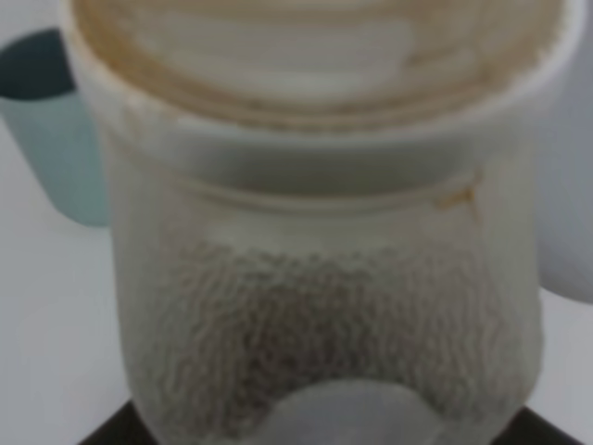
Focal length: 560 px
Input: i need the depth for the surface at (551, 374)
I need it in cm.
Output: approx. 27.1 centimetres
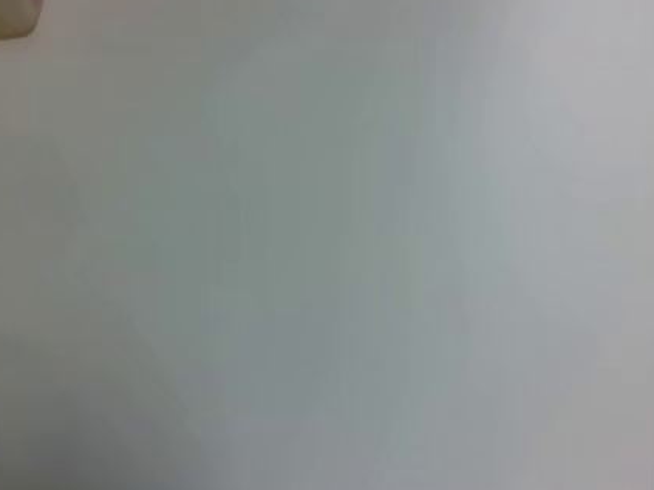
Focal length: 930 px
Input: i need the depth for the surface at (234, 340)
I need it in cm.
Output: approx. 34.9 centimetres
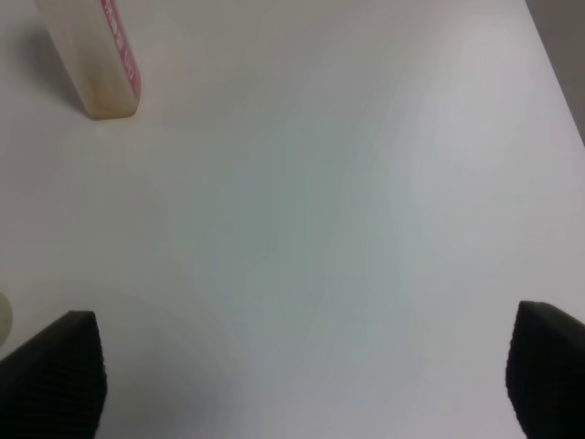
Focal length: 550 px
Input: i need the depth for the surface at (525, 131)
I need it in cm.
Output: approx. 41.4 centimetres
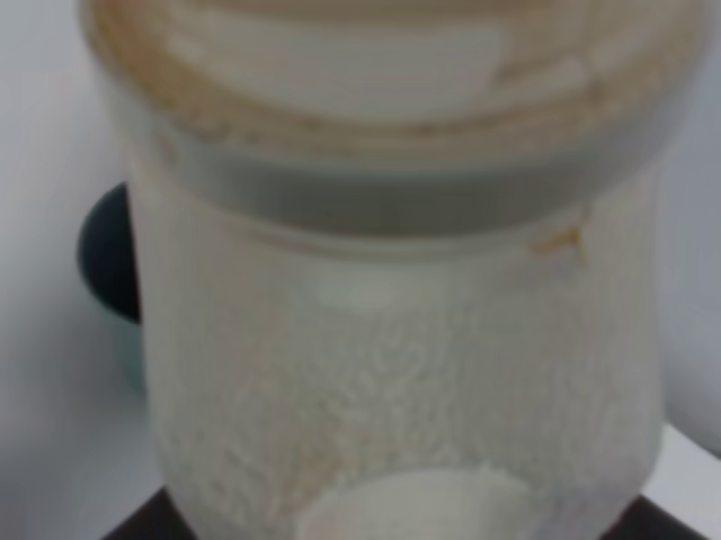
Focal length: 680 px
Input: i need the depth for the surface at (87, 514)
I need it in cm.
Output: approx. 28.5 centimetres
